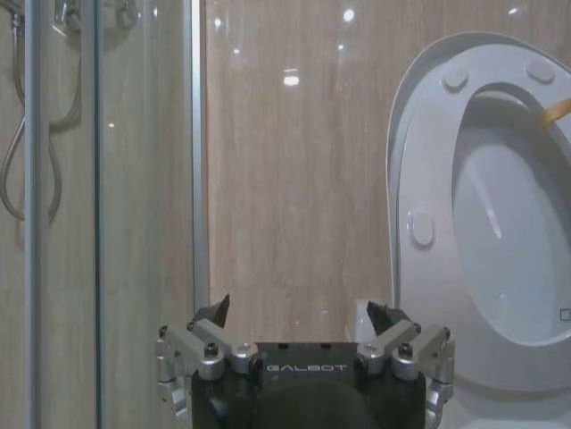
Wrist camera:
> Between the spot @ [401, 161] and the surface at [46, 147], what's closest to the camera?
The surface at [46, 147].
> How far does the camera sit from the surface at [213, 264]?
0.746 m.
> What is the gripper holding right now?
Nothing, it's empty
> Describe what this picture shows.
A robot gripper is in a bathroom, facing a beige wall with a glass shower enclosure on the left and a white toilet seat raised on the right.
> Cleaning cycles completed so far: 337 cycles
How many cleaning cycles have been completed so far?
So far, 337 cleaning cycles have been completed.
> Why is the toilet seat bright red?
The toilet seat is white, not red.
